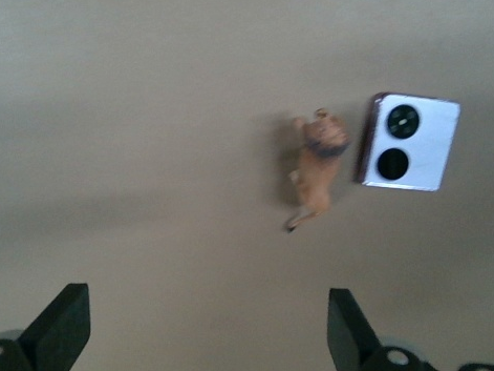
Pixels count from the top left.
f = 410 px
- left or right of the jaws: the phone at [410, 131]
Answer in JSON.
- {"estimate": "right"}
- 40 cm forward along the gripper axis — would that still leave it short of the phone at [410, 131]? Answer in JSON.
- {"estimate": false}
